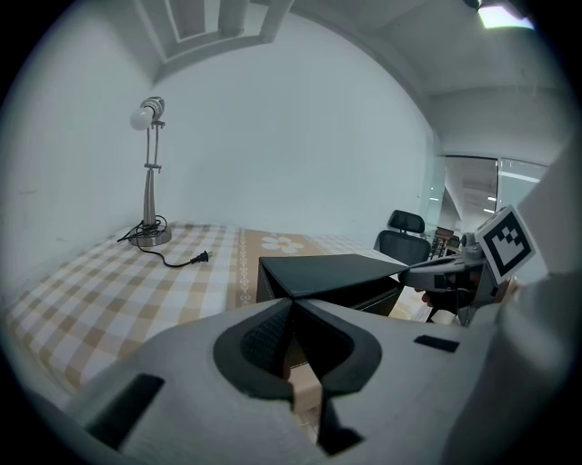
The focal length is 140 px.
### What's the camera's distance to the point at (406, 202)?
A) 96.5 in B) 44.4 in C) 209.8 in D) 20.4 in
B) 44.4 in

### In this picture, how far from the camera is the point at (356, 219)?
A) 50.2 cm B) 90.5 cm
B) 90.5 cm

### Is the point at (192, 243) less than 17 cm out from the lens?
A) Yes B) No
B) No

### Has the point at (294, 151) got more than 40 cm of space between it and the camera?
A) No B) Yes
B) Yes

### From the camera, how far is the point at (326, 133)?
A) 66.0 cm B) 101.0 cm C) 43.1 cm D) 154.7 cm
A) 66.0 cm

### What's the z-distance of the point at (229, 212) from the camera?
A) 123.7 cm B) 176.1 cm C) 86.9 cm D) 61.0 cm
D) 61.0 cm

